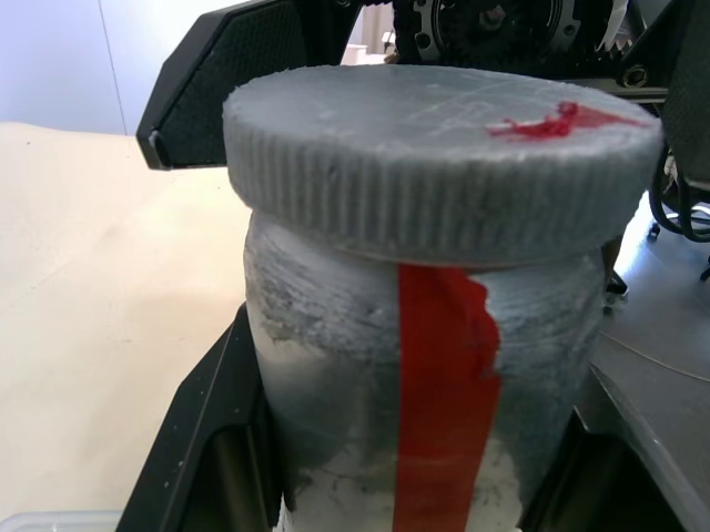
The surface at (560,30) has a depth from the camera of 107 mm.
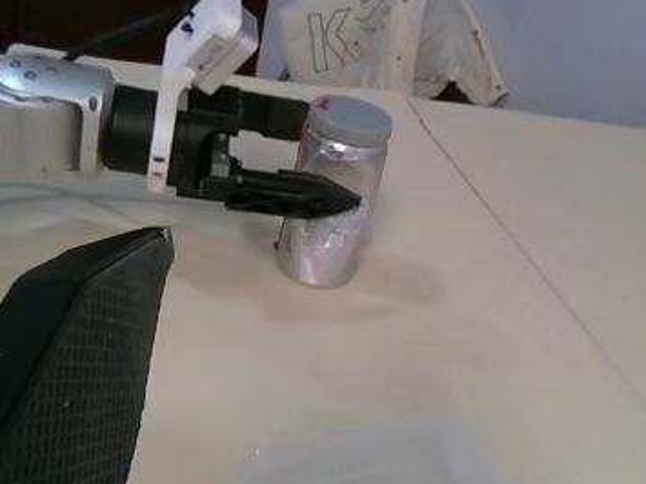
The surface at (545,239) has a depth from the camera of 565 mm.
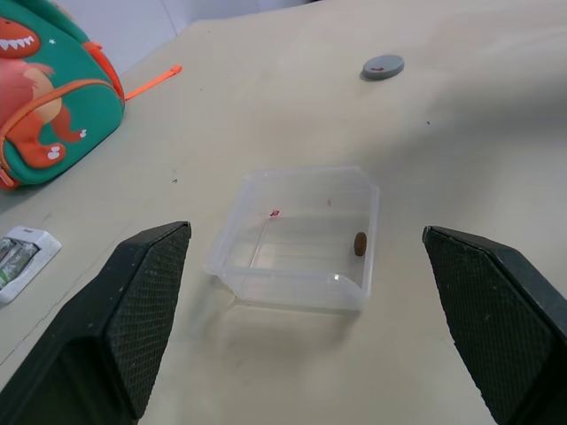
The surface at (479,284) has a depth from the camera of 74 mm.
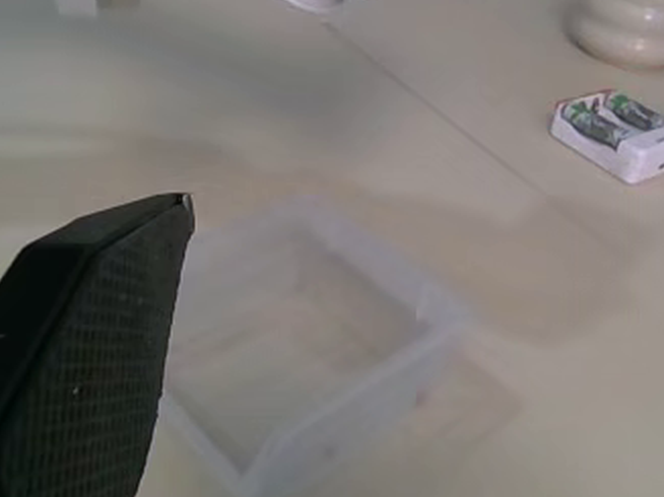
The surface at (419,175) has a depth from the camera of 465 mm.
